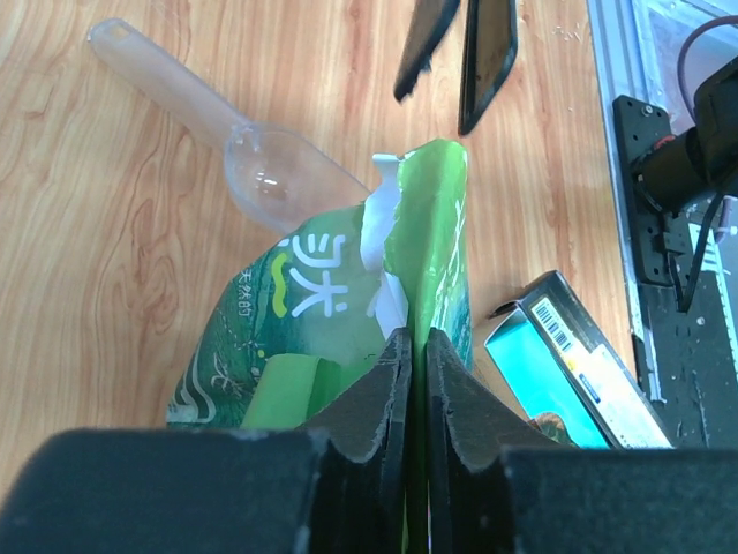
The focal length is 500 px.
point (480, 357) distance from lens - 31 centimeters
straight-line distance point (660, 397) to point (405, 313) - 35 centimeters
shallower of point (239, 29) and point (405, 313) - Point (405, 313)
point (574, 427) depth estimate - 31 centimeters
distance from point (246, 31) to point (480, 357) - 29 centimeters
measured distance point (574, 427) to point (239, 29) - 36 centimeters
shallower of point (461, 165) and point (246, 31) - Point (461, 165)
